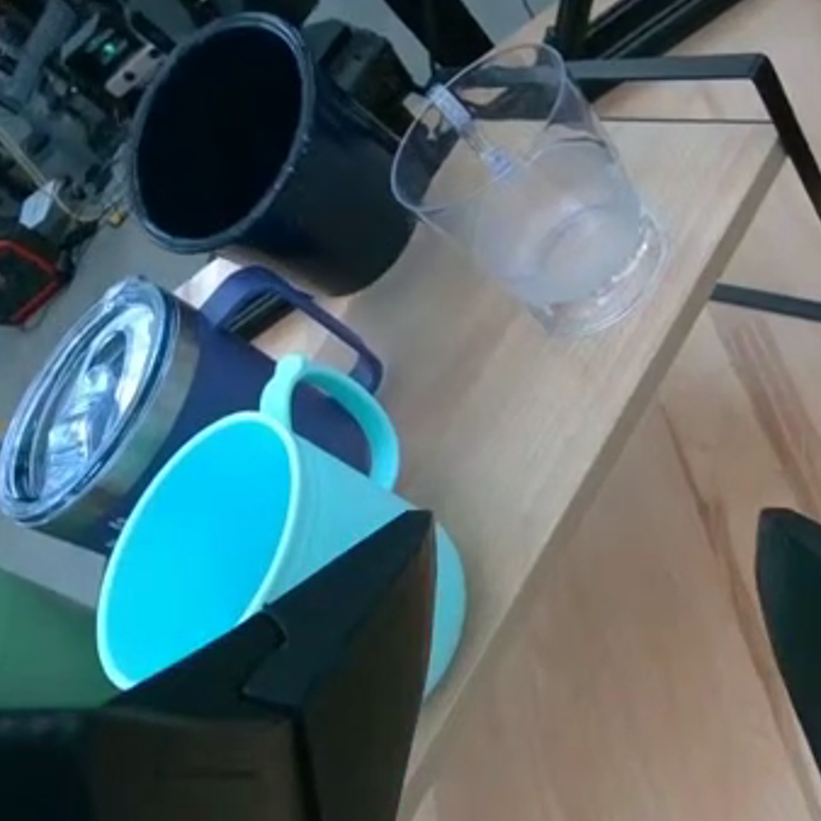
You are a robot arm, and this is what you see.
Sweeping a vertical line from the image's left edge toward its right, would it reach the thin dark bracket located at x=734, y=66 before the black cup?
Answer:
no
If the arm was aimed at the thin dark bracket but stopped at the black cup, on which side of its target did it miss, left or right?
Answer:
left
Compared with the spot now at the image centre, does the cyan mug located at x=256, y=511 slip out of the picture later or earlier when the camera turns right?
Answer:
earlier
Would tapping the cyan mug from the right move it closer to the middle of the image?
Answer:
no
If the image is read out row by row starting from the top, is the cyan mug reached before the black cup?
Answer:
no
